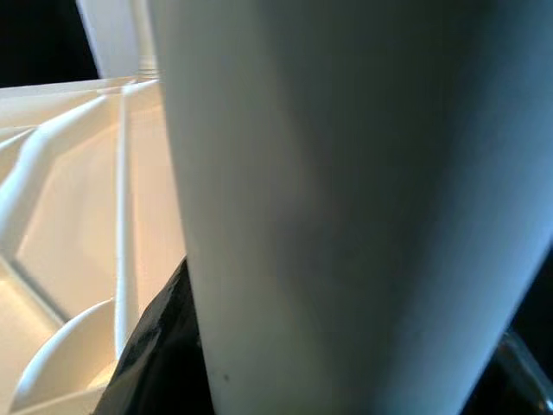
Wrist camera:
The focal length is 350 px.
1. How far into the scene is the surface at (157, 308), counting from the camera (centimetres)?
approx. 6.5 cm
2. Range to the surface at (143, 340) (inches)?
approx. 2.4 in
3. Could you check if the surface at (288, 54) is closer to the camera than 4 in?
yes
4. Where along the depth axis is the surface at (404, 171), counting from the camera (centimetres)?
approx. 4.4 cm
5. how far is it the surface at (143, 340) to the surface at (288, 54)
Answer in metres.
approx. 0.052 m
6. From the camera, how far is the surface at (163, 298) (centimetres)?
approx. 6.6 cm
